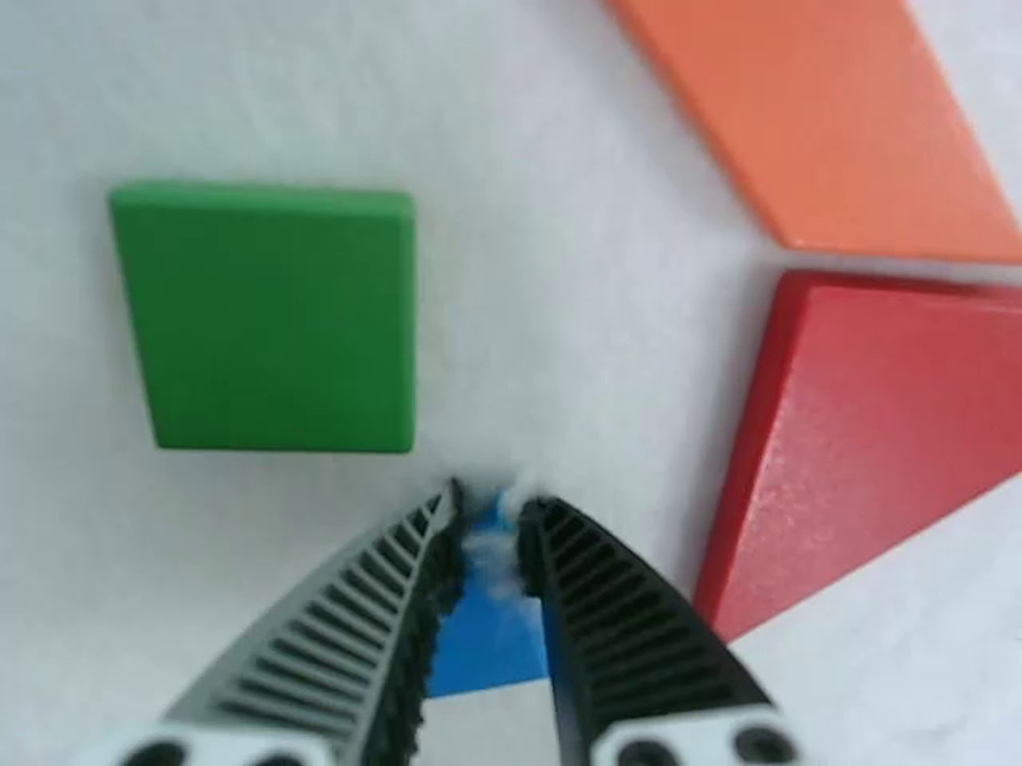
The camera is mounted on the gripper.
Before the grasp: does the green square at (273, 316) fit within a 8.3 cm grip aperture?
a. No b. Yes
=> b.
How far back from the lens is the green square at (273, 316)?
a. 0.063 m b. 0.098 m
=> b.
